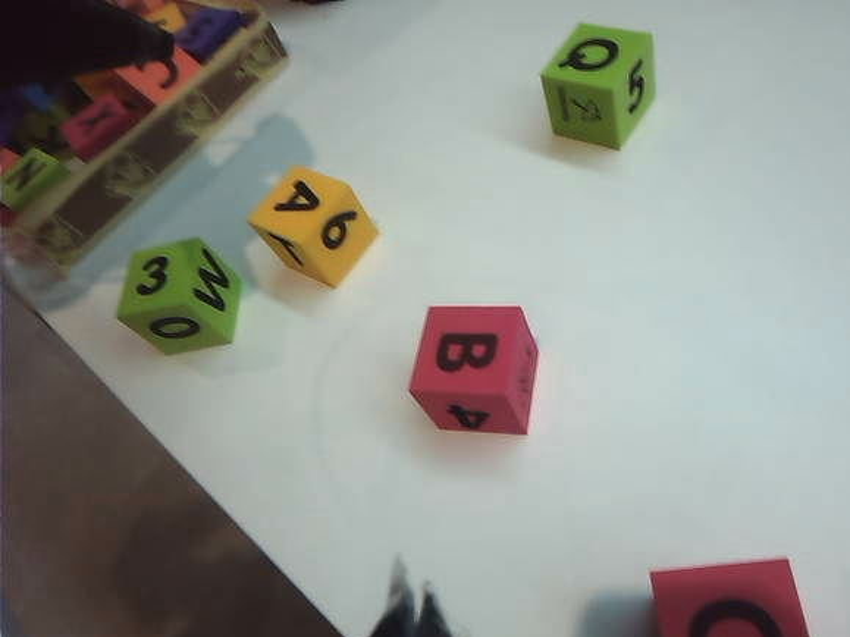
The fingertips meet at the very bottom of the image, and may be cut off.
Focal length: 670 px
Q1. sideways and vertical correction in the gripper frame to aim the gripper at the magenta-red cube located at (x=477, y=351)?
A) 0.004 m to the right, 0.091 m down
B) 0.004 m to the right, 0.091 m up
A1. A

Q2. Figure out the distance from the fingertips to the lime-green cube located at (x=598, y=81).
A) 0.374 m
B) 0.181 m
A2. A

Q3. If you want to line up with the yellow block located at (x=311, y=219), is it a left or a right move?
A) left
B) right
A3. A

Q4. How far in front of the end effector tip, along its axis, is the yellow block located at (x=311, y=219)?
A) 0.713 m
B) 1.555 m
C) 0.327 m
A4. C

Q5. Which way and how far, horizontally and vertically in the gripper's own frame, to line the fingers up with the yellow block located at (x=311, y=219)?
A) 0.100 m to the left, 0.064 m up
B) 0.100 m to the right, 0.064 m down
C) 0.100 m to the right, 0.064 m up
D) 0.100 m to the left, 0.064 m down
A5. D

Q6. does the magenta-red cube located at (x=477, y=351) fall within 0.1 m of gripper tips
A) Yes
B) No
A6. B

